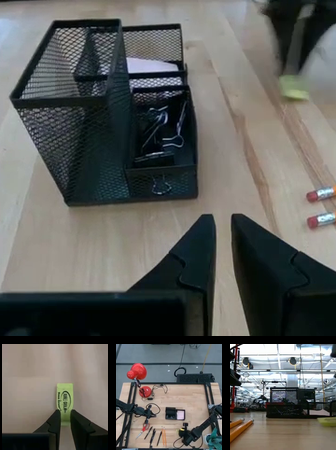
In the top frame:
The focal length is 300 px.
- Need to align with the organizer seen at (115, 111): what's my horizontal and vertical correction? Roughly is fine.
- Left 6 centimeters / up 3 centimeters
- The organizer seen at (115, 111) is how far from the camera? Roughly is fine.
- Approx. 19 centimeters
